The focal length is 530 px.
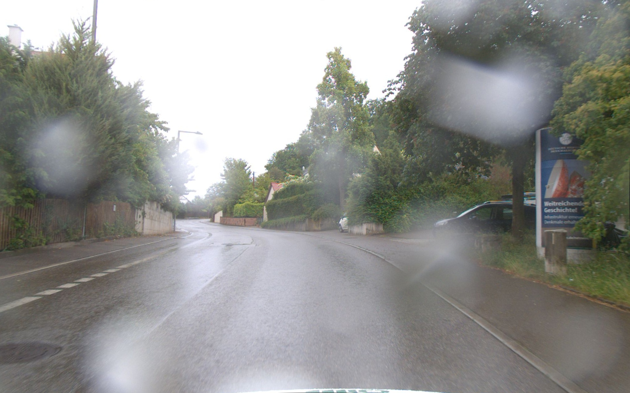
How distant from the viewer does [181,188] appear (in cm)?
3906

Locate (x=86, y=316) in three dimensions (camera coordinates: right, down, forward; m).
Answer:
(-2.92, 1.46, 6.61)

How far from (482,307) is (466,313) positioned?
15.6 inches

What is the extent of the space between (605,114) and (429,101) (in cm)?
801

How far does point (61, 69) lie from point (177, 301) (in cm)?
901

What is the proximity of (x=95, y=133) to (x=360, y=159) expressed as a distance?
108ft

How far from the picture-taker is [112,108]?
14327 mm

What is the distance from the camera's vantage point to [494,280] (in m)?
9.63

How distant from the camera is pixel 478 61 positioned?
1221 cm

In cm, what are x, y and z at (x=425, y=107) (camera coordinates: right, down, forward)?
(331, -257, 1659)

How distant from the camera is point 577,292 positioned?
8.24m

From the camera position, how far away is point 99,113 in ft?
45.7

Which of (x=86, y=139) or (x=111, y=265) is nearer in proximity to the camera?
(x=111, y=265)

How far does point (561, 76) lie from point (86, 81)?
11611 millimetres

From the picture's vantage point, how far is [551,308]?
23.2ft

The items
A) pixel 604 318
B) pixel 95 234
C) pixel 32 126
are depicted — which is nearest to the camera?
pixel 604 318

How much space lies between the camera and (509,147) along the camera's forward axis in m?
13.2

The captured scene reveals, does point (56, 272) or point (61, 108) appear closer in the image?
point (56, 272)

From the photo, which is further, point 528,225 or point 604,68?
point 528,225

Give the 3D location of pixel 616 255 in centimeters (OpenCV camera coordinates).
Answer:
(601, 120, 1076)

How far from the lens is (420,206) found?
3143 cm

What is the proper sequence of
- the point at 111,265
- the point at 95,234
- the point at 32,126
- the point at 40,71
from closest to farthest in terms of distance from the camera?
the point at 111,265, the point at 32,126, the point at 40,71, the point at 95,234

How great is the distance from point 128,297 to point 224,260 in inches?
217
